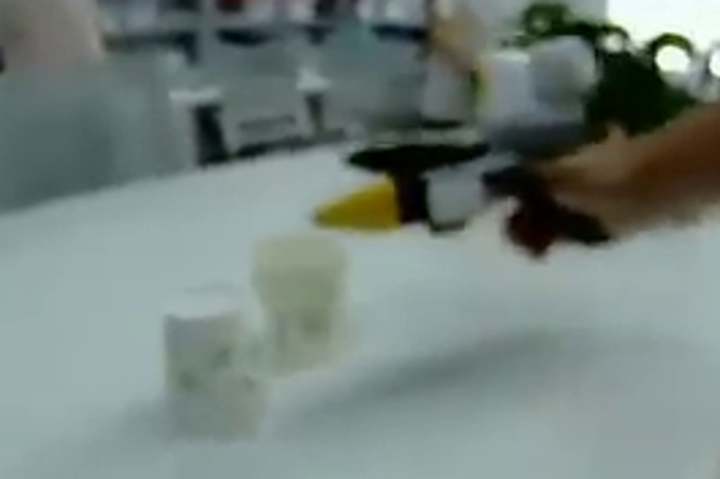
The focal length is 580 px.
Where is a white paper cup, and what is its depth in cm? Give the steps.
Location: (300, 268)
Edges: (300, 235), (300, 368)
Span in the image = 368 - 235 = 133 px
Actual span ≈ 10.1 cm
Distance = focal length × actual span / span in the image = 580 × 10.1 / 133 = 44.0 cm
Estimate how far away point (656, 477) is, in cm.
30.2
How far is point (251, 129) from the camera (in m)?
2.879
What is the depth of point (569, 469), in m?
0.319
